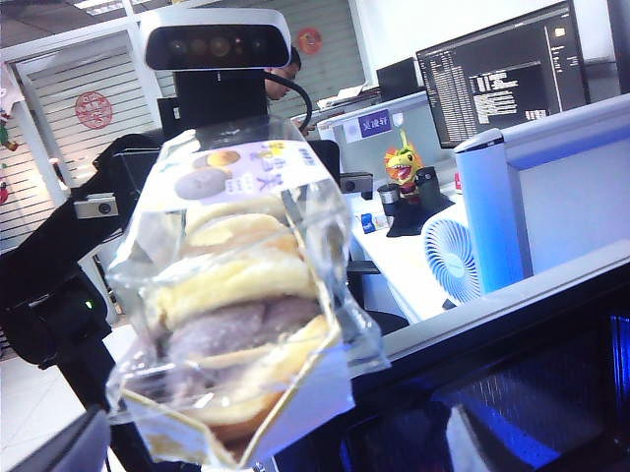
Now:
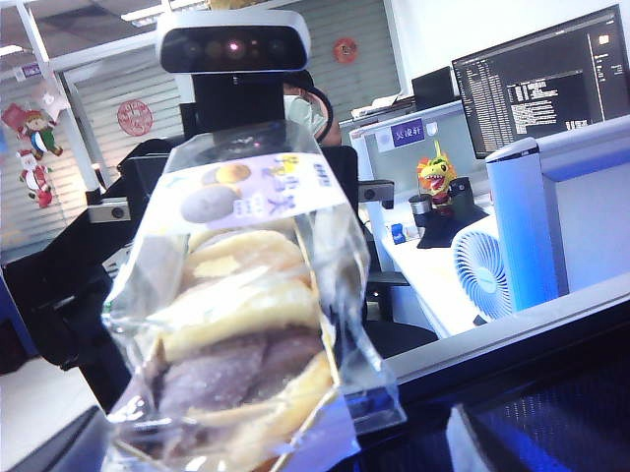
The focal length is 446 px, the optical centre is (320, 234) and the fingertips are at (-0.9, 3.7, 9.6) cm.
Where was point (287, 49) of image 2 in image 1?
[270, 47]
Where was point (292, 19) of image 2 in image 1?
[274, 18]
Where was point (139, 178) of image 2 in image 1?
[127, 173]
